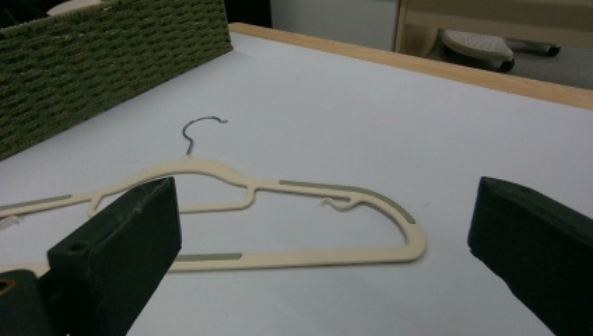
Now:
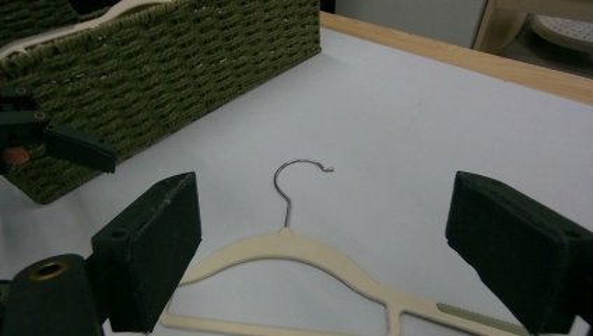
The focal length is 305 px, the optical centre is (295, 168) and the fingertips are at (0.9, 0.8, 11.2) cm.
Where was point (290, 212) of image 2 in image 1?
[192, 146]
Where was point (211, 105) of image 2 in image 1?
[139, 89]
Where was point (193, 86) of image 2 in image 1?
[121, 71]
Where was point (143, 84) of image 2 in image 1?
[77, 67]
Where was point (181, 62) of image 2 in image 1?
[108, 51]
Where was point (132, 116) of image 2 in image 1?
[68, 93]
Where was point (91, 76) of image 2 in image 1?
[32, 58]
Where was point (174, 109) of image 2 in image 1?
[105, 90]
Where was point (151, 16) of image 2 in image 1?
[80, 14]
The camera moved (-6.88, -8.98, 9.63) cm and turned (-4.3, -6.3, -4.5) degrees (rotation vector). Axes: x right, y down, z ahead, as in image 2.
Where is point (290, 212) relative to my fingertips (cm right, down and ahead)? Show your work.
In image 1: (192, 146)
Lens distortion: small
With the camera's turn undone = (192, 146) rotated by (4.3, 6.3, 4.5) degrees = (230, 117)
Parallax in y = 117 − 212 = -95 px
Pixels from centre = 117 − 168 = -51 px
Depth = (focal length × move down − pixels from centre × move ahead) ÷ parallax = (305 × (-8.98) − (-51) × 9.63) ÷ (-95) = (-2738.9 − (-491.13)) ÷ (-95) = -2247.77 ÷ (-95) = 23.7 cm
Right of the camera = (x − centre x) × depth ÷ focal length = (290 − 295) × 23.7 ÷ 305 = -0.4 cm
Down from the camera = (y − centre y) × depth ÷ focal length = (212 − 168) × 23.7 ÷ 305 = 3.4 cm
Offset = (right, down, depth) − fingertips = (-0.4, 3.4, 23.7) − (0.9, 0.8, 11.2) = (-1.3, 2.6, 12.5) cm
Is that point where the fingertips would close? no
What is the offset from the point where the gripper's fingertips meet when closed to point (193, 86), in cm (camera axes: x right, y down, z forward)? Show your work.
In image 1: (121, 71)
Lens distortion: small
With the camera's turn undone = (121, 71) rotated by (4.3, 6.3, 4.5) degrees = (167, 39)
Parallax in y = 39 − 86 = -47 px
Pixels from centre = 39 − 168 = -129 px
Depth = (focal length × move down − pixels from centre × move ahead) ÷ parallax = (305 × (-8.98) − (-129) × 9.63) ÷ (-47) = (-2738.9 − (-1242.27)) ÷ (-47) = -1496.63 ÷ (-47) = 31.8 cm
Right of the camera = (x − centre x) × depth ÷ focal length = (193 − 295) × 31.8 ÷ 305 = -10.6 cm
Down from the camera = (y − centre y) × depth ÷ focal length = (86 − 168) × 31.8 ÷ 305 = -8.5 cm
Offset = (right, down, depth) − fingertips = (-10.6, -8.5, 31.8) − (0.9, 0.8, 11.2) = (-11.5, -9.3, 20.6) cm
Is that point where the fingertips would close? no
